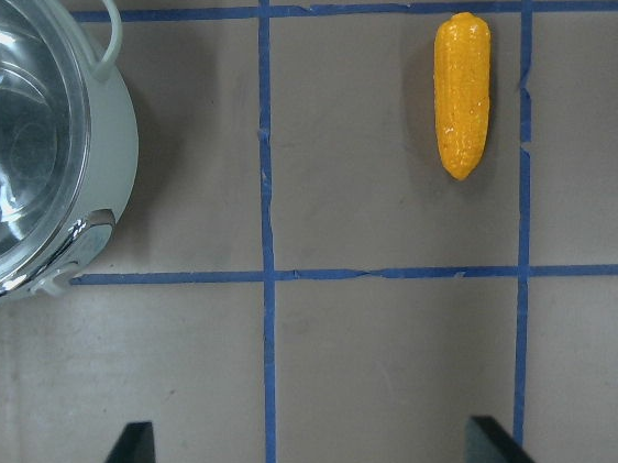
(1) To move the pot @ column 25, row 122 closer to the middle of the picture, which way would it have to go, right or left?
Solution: right
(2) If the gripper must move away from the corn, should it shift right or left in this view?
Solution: left
